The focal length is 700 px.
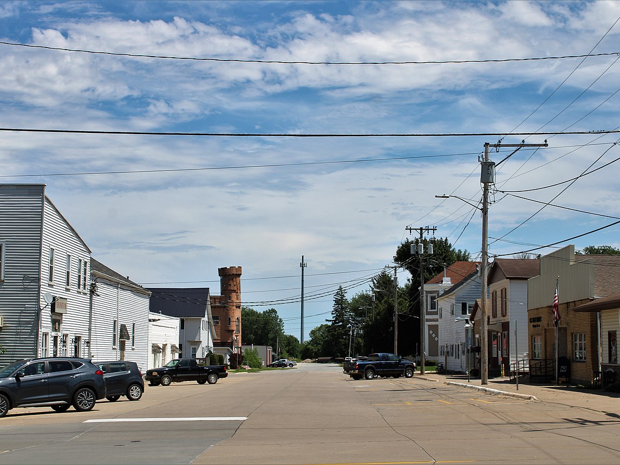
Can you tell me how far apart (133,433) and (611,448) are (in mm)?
10089

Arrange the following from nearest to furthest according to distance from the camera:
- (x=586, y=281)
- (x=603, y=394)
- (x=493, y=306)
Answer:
(x=603, y=394) < (x=586, y=281) < (x=493, y=306)

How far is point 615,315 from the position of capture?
27.3 metres

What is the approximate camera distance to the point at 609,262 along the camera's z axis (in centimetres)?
3154

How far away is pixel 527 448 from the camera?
478 inches

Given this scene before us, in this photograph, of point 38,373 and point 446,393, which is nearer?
point 38,373

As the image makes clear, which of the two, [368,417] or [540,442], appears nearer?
[540,442]

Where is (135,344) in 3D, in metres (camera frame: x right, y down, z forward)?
(-12.18, 7.81, 49.21)

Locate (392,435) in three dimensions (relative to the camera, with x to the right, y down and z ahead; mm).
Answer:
(1746, 4281, 14738)

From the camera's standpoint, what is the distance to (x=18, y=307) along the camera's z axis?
1245 inches

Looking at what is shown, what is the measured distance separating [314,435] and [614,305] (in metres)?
15.3

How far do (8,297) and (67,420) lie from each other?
14.2 metres

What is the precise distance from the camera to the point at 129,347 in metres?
47.7

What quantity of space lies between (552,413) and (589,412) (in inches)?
36.6

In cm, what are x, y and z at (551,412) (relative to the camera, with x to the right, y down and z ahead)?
(645, 480, 1861)

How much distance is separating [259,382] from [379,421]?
93.3 ft

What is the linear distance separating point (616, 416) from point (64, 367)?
15989 millimetres

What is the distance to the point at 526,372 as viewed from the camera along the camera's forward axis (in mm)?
40327

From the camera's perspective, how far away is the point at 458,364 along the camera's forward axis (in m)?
58.2

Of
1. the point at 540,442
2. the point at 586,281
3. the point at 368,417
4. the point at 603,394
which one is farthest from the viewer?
the point at 586,281

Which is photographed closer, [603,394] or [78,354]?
[603,394]

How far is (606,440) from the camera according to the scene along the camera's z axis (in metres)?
12.9

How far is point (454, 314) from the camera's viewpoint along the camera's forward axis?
62075mm
